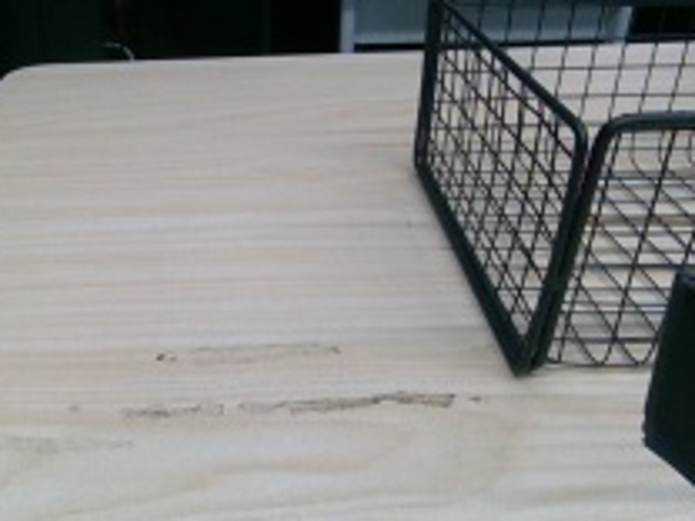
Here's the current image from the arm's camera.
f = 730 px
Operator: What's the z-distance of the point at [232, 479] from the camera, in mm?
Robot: 186 millimeters
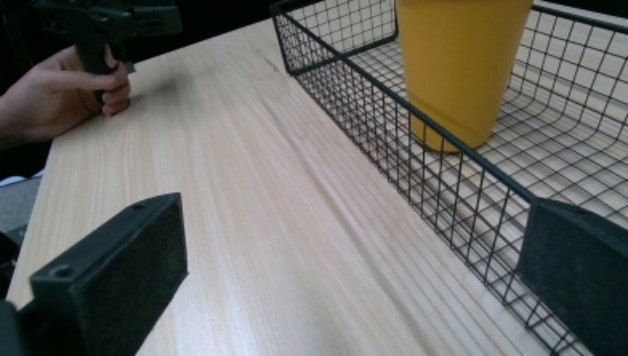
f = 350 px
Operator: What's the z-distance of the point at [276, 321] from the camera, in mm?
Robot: 186 millimeters
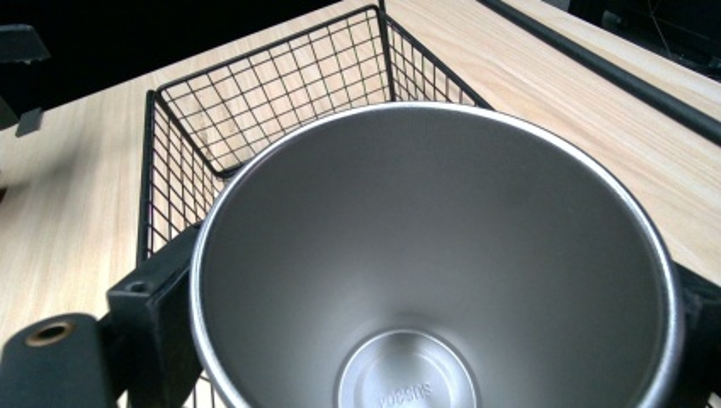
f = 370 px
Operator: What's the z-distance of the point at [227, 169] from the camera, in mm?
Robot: 277 millimeters
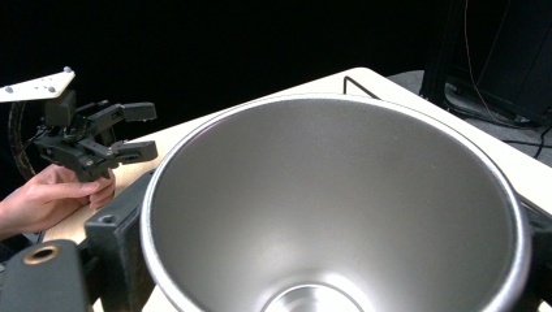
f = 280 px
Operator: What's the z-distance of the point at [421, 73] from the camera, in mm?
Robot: 1650 millimeters
